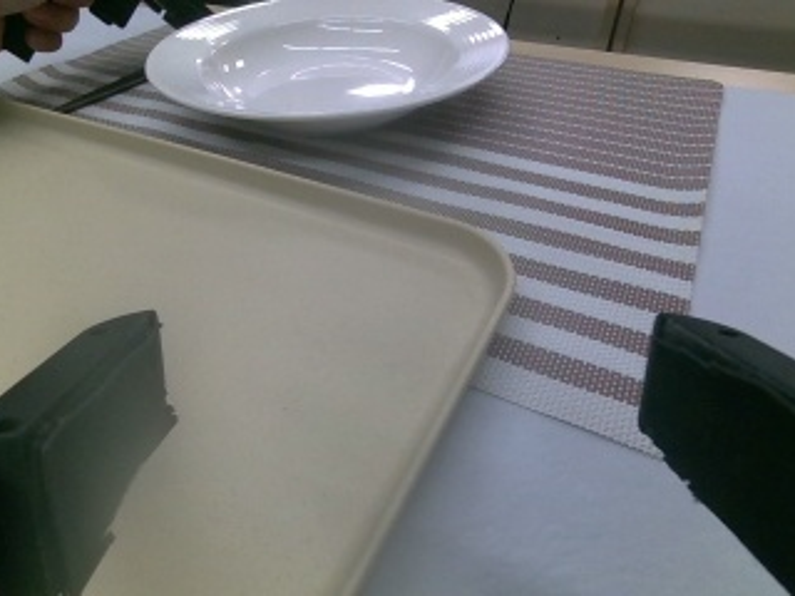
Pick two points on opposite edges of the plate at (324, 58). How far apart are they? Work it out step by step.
Physical size ≈ 19.1 cm
Opposite edges: (145, 68), (498, 68)
Size in the image = 498 - 145 = 353 px
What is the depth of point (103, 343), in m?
0.08
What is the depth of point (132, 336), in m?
0.08
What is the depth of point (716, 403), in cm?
7.6
